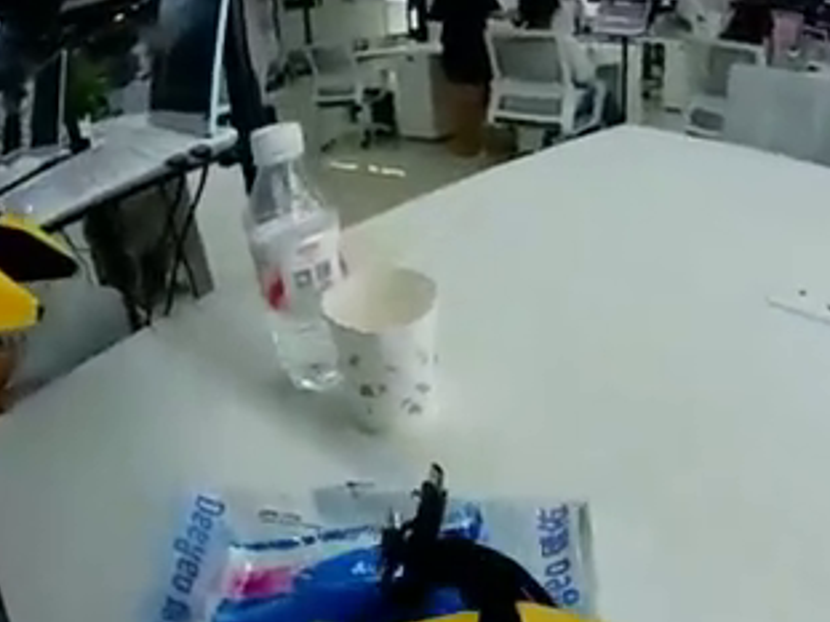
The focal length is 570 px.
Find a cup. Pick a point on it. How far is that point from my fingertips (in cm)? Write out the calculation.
Where the fingertips would meet: at (526, 588), depth ≈ 12.8 cm
Cup: at (382, 308), depth ≈ 34.1 cm
Ahead = object depth - fingertip depth = 34.1 - 12.8 = 21.3 cm
Right of the fingertips ≈ -7.0 cm
Down from the fingertips ≈ -8.6 cm
Total distance = √(ahead² + right² + down²) = √(21.3² + (-7.0)² + (-8.6)²) = 24.0 cm
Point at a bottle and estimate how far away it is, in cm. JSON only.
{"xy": [292, 225], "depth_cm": 31.4}
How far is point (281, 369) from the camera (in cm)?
40.0
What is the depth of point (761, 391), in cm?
34.8
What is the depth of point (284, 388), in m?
0.381
